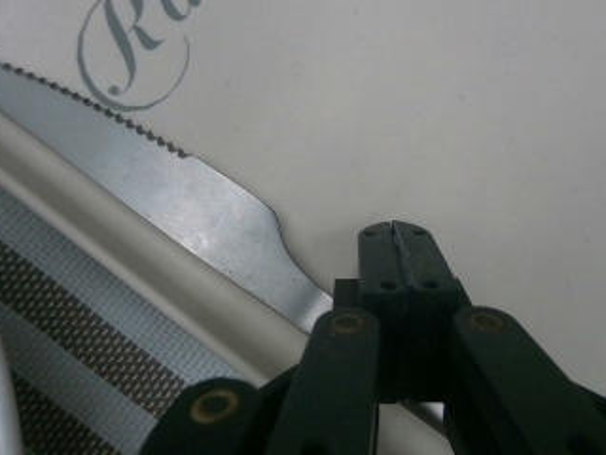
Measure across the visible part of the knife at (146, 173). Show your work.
Real size ~ 1.9 cm
Edges: (125, 204), (167, 143)
Apparent size = sqrt((167 - 125)**2 + (204 - 143)**2) = 74 px
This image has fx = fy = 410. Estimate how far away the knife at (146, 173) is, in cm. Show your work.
Depth = focal length * real size / apparent size = 410 * 1.9 / 74 = 10.5 cm
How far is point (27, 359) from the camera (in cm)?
10.3
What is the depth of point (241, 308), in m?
0.11
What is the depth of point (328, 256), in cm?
11.2
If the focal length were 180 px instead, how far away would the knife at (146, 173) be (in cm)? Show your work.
Depth = focal length * real size / apparent size = 180 * 1.9 / 74 = 4.6 cm
